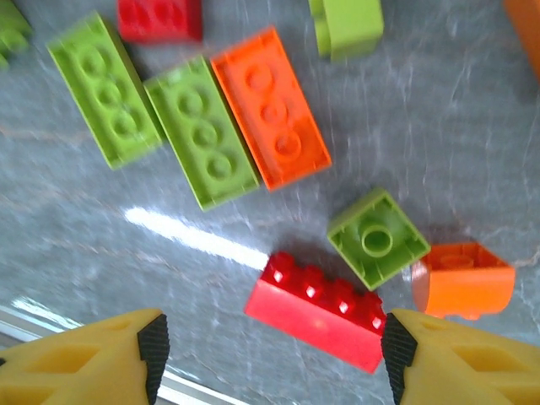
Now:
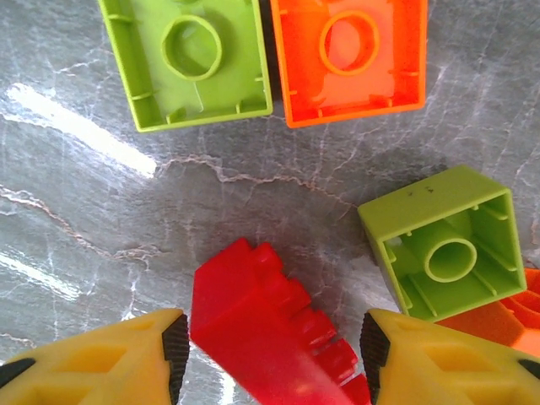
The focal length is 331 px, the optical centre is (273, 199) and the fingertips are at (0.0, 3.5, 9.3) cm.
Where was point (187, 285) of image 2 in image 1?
[245, 295]
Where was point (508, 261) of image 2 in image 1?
[413, 235]
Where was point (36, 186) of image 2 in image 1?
[161, 251]
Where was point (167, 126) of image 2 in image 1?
[215, 206]
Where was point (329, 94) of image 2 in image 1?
[286, 169]
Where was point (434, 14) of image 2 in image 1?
[333, 117]
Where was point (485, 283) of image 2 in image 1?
[408, 251]
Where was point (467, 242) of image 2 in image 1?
[382, 229]
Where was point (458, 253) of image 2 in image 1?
[383, 236]
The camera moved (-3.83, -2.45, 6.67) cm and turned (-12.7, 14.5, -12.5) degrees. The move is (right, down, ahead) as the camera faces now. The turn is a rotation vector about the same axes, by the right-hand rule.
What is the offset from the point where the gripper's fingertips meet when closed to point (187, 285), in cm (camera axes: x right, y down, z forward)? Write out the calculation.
Same point in image 1: (245, 295)
Lens distortion: small
Without the rotation = (245, 295) rotated by (12.7, -14.5, 12.5) degrees = (147, 205)
Shift in y = 205 − 285 = -80 px
Pixels from centre = 205 − 199 = 6 px
Depth = (focal length × move down − pixels from centre × move ahead) ÷ shift = (331 × (-2.45) − 6 × 6.67) ÷ (-80) = (-810.95 − 40.02) ÷ (-80) = -850.97 ÷ (-80) = 10.6 cm
Right of the camera = (x − centre x) × depth ÷ focal length = (187 − 273) × 10.6 ÷ 331 = -2.8 cm
Down from the camera = (y − centre y) × depth ÷ focal length = (285 − 199) × 10.6 ÷ 331 = 2.8 cm
Offset = (right, down, depth) − fingertips = (-2.8, 2.8, 10.6) − (0.0, 3.5, 9.3) = (-2.8, -0.7, 1.3) cm
Would closing now pinch that exact spot? maybe
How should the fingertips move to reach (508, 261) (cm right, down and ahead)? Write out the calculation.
Same point in image 1: (413, 235)
Lens distortion: small
Without the rotation = (413, 235) rotated by (12.7, -14.5, 12.5) degrees = (319, 180)
Shift in x = 319 − 508 = -189 px
Pixels from centre = 319 − 273 = 46 px
Depth = (focal length × move right − pixels from centre × move ahead) ÷ shift = (331 × (-3.83) − 46 × 6.67) ÷ (-189) = (-1267.73 − 306.82) ÷ (-189) = -1574.55 ÷ (-189) = 8.3 cm
Right of the camera = (x − centre x) × depth ÷ focal length = (508 − 273) × 8.3 ÷ 331 = 5.9 cm
Down from the camera = (y − centre y) × depth ÷ focal length = (261 − 199) × 8.3 ÷ 331 = 1.6 cm
Offset = (right, down, depth) − fingertips = (5.9, 1.6, 8.3) − (0.0, 3.5, 9.3) = (5.9, -1.9, -1.0) cm
Would closing now pinch that exact spot? no
